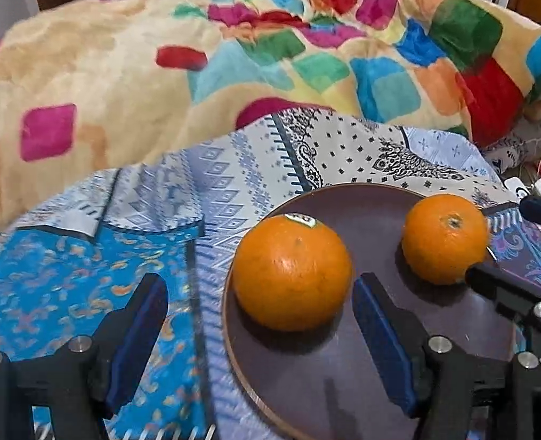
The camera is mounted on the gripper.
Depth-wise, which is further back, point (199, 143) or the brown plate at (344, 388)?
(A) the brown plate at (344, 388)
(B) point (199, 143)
(B)

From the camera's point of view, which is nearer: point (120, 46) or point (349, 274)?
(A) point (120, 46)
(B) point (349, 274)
(B)

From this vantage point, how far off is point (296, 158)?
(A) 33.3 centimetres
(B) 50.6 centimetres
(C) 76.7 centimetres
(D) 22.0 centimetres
(A)

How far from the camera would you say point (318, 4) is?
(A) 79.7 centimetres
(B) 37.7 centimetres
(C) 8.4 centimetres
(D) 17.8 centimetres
(A)

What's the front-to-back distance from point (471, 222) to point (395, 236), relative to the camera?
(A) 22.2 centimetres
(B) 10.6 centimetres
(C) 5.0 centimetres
(C)

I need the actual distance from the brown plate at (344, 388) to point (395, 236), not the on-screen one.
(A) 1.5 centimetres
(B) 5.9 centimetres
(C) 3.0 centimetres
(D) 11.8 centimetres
(D)

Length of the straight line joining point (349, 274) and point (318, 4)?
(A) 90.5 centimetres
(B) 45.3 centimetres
(A)

